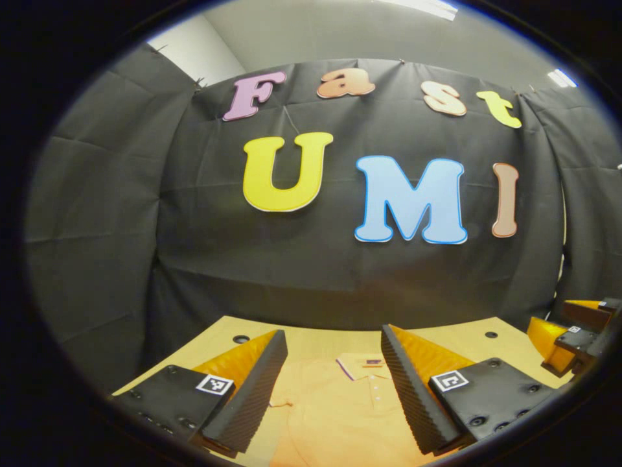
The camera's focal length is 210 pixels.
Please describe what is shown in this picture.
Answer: A gripper with two open jaws is positioned over a pale table with a light orange garment on it, in front of a black cloth backdrop bearing large colorful letters that spell "Fast UMI".
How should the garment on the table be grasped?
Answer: Gently pinch a fold or edge of the fabric.
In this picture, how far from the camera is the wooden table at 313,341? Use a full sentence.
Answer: Looking through the camera, the wooden table at 313,341 is about 53.6 centimetres away.
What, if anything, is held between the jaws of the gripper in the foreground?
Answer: Nothing appears to be held.
